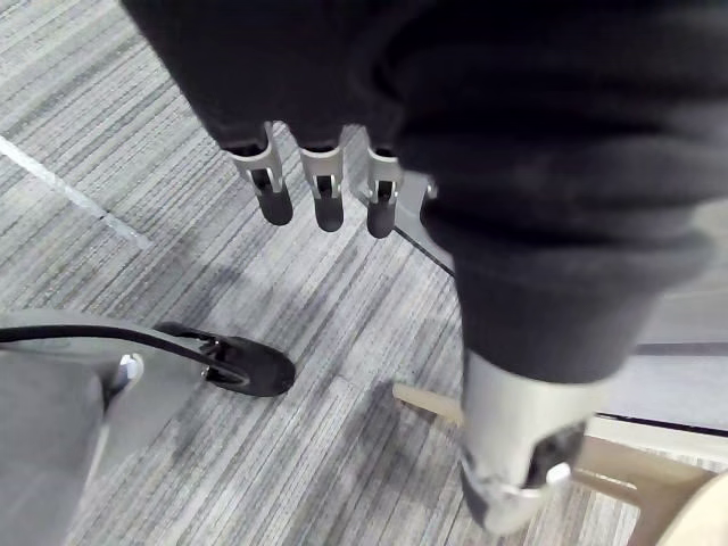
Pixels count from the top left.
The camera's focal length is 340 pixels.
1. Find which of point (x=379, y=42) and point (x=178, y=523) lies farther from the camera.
Looks like point (x=178, y=523).
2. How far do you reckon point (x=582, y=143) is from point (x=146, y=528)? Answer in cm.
Looks like 57.1 cm.
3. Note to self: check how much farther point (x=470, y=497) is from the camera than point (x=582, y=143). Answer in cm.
7.8 cm more distance.
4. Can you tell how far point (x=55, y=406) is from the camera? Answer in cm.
Point (x=55, y=406) sits about 12.5 cm away.
